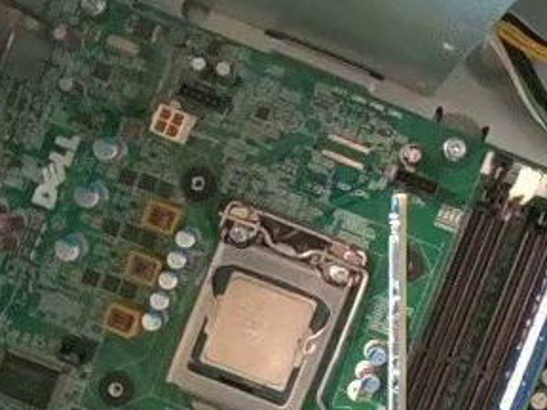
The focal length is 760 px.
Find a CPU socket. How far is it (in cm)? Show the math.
Location: (282, 293)
Endpoints: (196, 302), (338, 349)
Apparent span = √((338 - 196)² + (349 - 302)²) = 150 px
Physical span ≈ 5.0 cm
Depth = focal length × physical span / apparent span = 760 × 5.0 / 150 = 25.3 cm
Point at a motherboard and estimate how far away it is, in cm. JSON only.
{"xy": [137, 386], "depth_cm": 25.6}
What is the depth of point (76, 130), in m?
0.256
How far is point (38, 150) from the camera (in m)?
0.255
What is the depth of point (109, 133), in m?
0.256
